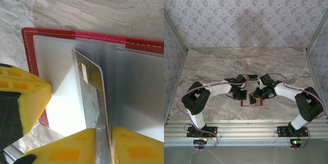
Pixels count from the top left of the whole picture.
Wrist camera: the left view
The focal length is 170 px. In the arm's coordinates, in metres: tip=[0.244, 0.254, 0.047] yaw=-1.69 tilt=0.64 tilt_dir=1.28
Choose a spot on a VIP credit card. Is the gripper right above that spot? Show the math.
VIP credit card: at (91, 96)
Going straight down, the gripper lands at: (131, 108)
Offset right in the image: about -0.021 m
Offset up in the image: about 0.011 m
Image right, in the arm's axes = (cos(yaw), sin(yaw)) = (cos(-1.69), sin(-1.69)) = (-0.119, -0.993)
Image up, in the arm's axes = (-sin(yaw), cos(yaw)) = (0.993, -0.119)
Move = offset right * image right + offset up * image up = -0.021 * (-0.119, -0.993) + 0.011 * (0.993, -0.119) = (0.013, 0.020) m
New position = tip + move = (0.244, 0.254) + (0.013, 0.020) = (0.257, 0.274) m
Distance to move = sqrt(0.013^2 + 0.020^2) = 0.024 m
Lined up (within 0.02 m)? 0.024 >= 0.02, so no
